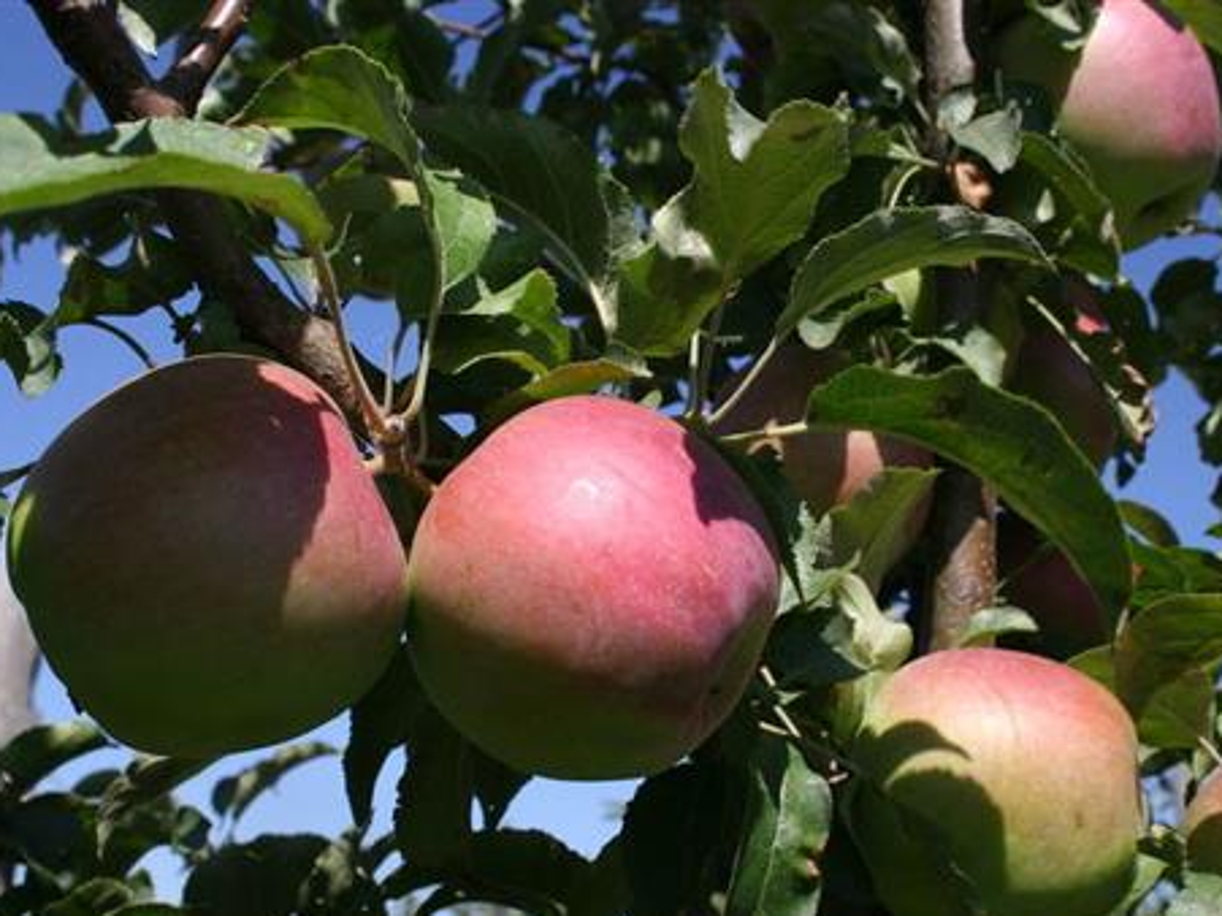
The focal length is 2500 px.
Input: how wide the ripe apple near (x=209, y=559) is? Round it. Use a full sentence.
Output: In reality, the ripe apple near (x=209, y=559) is 8 cm wide.
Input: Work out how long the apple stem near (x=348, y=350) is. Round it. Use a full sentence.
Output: The longest measurement of the apple stem near (x=348, y=350) is around 5 cm.
